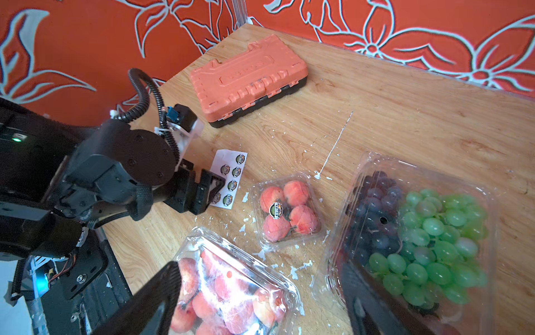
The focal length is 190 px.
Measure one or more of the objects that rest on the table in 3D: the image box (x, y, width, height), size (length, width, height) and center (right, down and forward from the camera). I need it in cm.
- clear plastic fruit container: [251, 173, 75, 79], [11.4, 10.6, 4.3], [2.7, 6.0, 31.5] cm

